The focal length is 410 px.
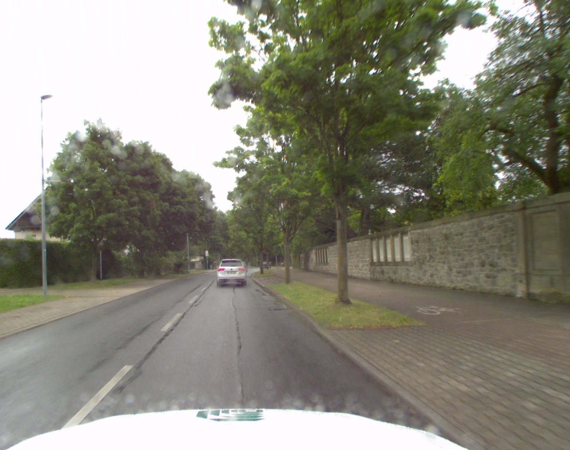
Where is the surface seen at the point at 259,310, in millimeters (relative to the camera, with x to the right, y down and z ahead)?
(-869, 2640, 12620)

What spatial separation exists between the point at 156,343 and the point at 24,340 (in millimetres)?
2806

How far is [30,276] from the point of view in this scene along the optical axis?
2304cm

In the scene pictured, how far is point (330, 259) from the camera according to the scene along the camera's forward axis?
31.1 m

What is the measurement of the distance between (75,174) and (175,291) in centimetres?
971

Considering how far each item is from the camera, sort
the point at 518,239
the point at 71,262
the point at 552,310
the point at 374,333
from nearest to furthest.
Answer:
the point at 374,333
the point at 552,310
the point at 518,239
the point at 71,262

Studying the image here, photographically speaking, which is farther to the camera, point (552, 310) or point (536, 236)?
point (536, 236)

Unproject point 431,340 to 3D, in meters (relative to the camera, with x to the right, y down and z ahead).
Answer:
(2.37, 1.91, 7.12)

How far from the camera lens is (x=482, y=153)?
44.9ft

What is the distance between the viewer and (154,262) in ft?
112

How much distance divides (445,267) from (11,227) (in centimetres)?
4751

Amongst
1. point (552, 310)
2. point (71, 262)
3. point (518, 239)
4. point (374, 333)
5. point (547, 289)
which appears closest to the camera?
point (374, 333)

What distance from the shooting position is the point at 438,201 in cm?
2881

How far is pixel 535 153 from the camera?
11.7 m

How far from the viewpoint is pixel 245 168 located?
2138cm

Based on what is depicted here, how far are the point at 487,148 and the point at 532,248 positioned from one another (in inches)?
144

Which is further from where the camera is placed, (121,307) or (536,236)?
(121,307)

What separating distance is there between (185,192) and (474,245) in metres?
26.6

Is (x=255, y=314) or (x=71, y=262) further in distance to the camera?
(x=71, y=262)

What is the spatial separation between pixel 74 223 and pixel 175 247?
46.4 feet

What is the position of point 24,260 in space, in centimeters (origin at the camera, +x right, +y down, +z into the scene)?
(-1586, 209, 2253)

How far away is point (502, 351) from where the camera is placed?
6117mm

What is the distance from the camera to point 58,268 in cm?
2677
